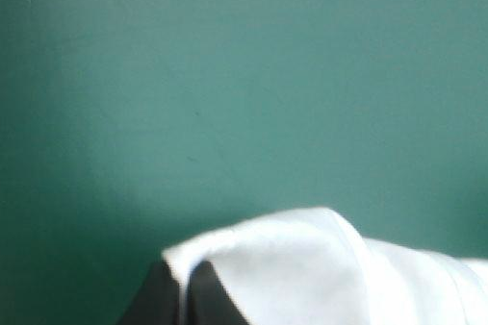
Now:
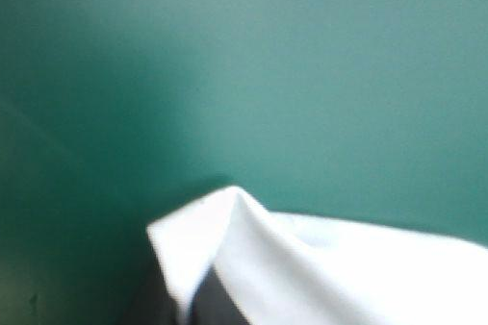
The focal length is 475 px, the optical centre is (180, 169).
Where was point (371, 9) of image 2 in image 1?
out of view
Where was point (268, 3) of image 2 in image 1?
out of view
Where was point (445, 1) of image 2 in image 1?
out of view
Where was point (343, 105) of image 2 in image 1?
out of view
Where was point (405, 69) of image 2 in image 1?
out of view
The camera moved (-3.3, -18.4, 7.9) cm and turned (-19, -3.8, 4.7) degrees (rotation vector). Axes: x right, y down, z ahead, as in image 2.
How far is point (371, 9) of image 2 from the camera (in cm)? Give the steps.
Same point in image 1: out of view, so can't triangulate
Depth by eye ~ 11.6 cm
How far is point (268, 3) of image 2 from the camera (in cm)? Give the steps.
Same point in image 1: out of view, so can't triangulate
Depth by eye ~ 11.4 cm
